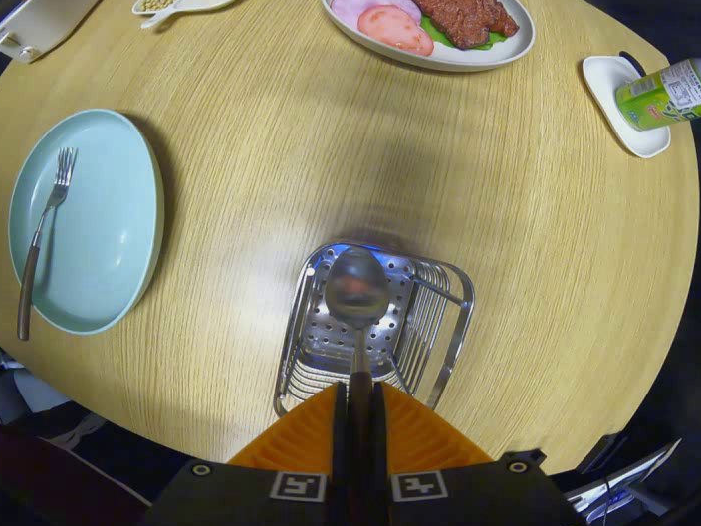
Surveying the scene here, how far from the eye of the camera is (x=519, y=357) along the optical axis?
24.1 centimetres

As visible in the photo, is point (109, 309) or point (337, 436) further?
point (109, 309)

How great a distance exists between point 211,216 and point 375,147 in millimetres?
134

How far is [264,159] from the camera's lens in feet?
0.730

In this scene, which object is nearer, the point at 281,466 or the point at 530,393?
the point at 281,466

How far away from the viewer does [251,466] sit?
75 millimetres

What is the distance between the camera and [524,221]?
0.758ft

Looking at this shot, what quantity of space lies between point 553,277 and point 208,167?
11.56 inches

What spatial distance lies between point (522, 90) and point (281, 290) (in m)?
0.283

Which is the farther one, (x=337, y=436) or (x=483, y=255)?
(x=483, y=255)

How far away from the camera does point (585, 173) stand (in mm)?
228

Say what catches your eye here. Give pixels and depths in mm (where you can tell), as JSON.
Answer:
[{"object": "green bottle", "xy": [676, 94]}, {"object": "pale blue plate", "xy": [110, 224], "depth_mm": 214}, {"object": "white box", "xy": [54, 6]}, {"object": "round table", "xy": [314, 142], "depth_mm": 223}, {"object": "wire cutlery holder", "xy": [443, 323]}, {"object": "fork", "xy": [30, 271]}]

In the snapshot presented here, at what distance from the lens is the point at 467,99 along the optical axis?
8.72 inches

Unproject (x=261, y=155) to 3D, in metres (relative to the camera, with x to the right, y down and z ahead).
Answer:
(-0.066, -0.090, 0.222)

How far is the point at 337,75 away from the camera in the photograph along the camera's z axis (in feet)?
0.712

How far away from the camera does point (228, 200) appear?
0.736ft

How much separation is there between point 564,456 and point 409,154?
0.418 m

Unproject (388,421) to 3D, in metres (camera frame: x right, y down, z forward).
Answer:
(0.013, 0.065, 0.103)
